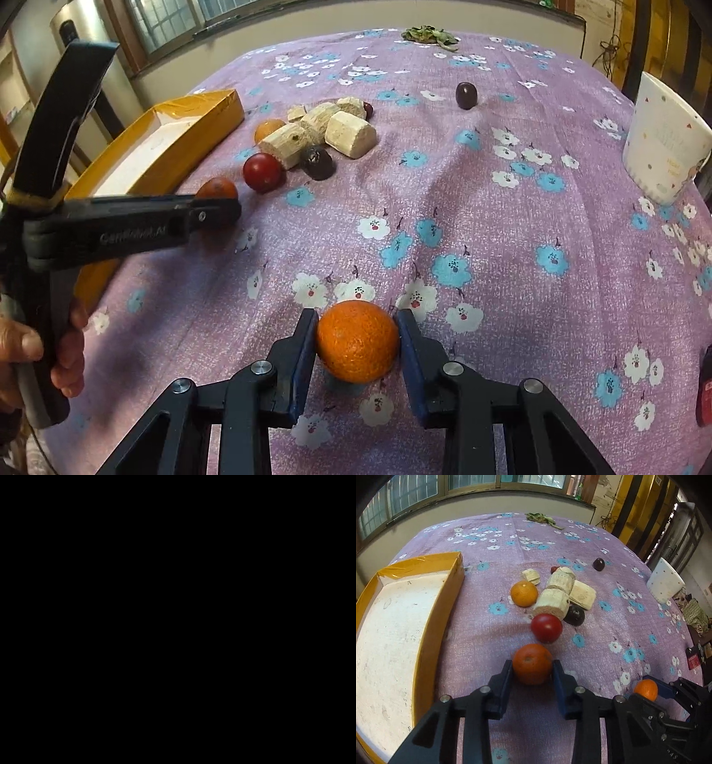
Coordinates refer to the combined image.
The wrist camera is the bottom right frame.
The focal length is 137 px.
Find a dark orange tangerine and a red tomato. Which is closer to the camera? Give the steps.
Dark orange tangerine: pixel (532, 664), depth ≈ 10.3 cm
Red tomato: pixel (546, 628), depth ≈ 13.1 cm
Depths: 10.3 < 13.1
Closer to the camera: dark orange tangerine
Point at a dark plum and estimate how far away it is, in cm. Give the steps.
Position in the image: (574, 615)
Edge pixels: (571, 625), (580, 606)
Size in pixels = sqrt((580 - 571)^2 + (625 - 606)^2) = 21 px
Physical size ≈ 2.5 cm
Distance = focal length * physical size / size in pixels = 137 * 2.5 / 21 = 16.3 cm
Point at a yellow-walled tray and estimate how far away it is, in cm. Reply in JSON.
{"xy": [429, 617], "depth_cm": 9.8}
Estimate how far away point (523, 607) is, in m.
0.166
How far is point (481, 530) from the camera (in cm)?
29.2
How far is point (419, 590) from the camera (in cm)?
15.8
